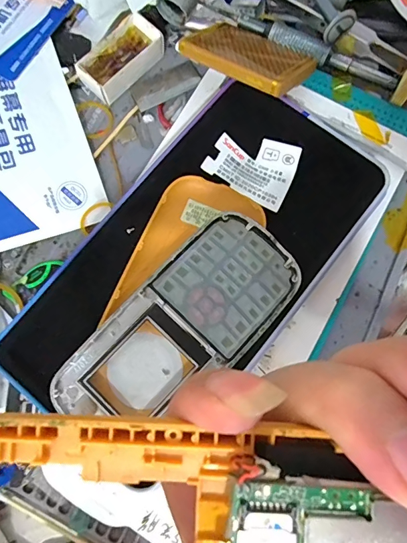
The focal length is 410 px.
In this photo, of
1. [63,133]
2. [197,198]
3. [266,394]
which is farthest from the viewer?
[63,133]

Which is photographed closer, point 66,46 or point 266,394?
point 266,394

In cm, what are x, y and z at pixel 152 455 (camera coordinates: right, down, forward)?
(-1.1, 4.0, 8.8)

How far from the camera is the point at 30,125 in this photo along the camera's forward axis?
218mm

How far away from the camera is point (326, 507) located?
0.079 m

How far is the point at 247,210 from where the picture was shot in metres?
0.199

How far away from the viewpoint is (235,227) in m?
0.190

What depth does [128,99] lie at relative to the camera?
0.771 feet

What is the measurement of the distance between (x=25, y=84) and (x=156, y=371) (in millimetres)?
170

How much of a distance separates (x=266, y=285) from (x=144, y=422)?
0.357 ft

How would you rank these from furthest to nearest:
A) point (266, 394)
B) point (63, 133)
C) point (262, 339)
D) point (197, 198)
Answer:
point (63, 133) → point (197, 198) → point (262, 339) → point (266, 394)

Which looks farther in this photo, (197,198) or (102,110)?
(102,110)

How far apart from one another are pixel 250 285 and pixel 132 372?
2.64 inches

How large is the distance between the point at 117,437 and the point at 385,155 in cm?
19.5

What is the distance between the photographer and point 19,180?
8.38 inches

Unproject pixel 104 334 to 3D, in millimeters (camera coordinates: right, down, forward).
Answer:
(-44, 28, 180)

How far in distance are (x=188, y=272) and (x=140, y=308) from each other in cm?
2.7

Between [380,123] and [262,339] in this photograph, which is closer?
[262,339]

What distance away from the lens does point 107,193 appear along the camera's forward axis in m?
0.220

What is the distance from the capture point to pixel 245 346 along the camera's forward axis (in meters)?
0.179

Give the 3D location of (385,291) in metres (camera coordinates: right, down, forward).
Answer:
(0.092, 0.010, 0.206)

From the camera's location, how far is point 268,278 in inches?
7.33

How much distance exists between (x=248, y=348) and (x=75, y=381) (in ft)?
0.251
